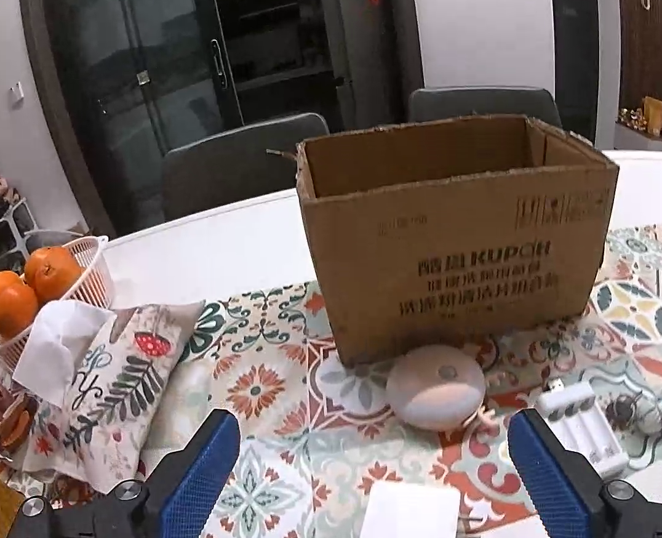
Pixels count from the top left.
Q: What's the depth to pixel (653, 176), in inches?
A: 20.2 in
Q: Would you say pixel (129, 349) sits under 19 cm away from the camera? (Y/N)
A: N
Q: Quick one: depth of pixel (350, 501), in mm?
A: 211 mm
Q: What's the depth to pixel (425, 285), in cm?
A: 25.8 cm
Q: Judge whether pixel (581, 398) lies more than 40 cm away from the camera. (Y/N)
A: N
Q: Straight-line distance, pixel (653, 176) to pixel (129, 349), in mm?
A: 854 mm
